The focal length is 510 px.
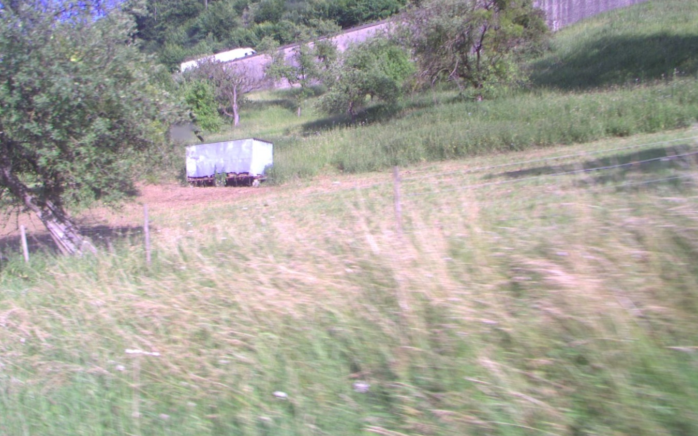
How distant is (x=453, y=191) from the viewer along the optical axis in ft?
51.1

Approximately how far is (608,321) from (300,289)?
247 centimetres

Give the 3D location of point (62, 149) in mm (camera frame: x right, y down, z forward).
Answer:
(-4985, -1147, 8496)

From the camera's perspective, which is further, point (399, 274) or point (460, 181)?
point (460, 181)

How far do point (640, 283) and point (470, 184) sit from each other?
12614 millimetres

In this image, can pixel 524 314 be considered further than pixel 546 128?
No

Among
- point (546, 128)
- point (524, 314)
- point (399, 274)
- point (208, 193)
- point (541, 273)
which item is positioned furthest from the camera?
point (208, 193)

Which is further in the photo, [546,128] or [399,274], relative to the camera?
[546,128]

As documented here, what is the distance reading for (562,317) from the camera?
3.76 m

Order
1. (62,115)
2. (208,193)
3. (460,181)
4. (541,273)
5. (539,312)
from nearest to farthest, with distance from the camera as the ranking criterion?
(539,312), (541,273), (62,115), (460,181), (208,193)

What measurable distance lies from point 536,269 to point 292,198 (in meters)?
18.1

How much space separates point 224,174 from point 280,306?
25.4 metres

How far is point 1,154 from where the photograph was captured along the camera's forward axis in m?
9.30

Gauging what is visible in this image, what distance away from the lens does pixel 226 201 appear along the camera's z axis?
23708mm

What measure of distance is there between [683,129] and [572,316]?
21160 millimetres

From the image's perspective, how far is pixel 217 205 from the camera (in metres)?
22.9

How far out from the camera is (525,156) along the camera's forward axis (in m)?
21.3

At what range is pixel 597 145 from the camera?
70.4 feet

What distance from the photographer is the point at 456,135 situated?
25586mm

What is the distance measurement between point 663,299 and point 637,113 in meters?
22.0

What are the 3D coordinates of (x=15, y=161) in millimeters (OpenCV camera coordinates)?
(-7784, -1274, 11294)

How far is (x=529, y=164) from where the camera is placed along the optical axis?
1915 centimetres

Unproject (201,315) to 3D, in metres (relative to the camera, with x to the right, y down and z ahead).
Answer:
(-1.42, 0.90, 4.75)
